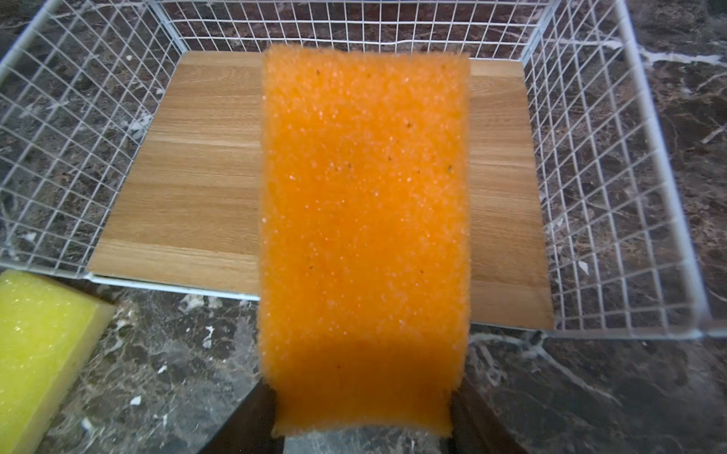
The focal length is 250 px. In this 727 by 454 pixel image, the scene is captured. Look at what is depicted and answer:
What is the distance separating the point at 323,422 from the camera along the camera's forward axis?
0.257 ft

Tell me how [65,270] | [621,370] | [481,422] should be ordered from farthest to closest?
[65,270]
[621,370]
[481,422]

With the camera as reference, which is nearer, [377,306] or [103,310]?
[377,306]

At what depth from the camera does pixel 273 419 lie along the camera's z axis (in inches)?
3.05

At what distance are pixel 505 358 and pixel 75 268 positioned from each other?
276 mm

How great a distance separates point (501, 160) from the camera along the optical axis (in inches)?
6.90

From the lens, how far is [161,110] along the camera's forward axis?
209 mm

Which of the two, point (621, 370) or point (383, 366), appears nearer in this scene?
point (383, 366)

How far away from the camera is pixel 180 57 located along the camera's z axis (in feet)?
0.75

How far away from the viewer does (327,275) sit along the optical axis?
0.259ft

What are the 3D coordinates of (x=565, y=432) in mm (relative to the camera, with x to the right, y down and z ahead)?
(110, 99, 137)

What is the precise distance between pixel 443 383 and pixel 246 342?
12.9 cm

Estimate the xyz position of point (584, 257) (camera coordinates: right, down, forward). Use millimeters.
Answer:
(111, 10, 126)

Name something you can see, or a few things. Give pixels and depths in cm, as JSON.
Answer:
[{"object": "bottom board", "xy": [188, 177], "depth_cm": 18.6}, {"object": "orange sponge", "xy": [364, 204], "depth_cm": 8.0}]

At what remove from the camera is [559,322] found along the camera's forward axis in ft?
0.46

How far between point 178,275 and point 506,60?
0.930ft

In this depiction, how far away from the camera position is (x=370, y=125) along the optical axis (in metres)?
0.08

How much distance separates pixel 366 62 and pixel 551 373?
178mm
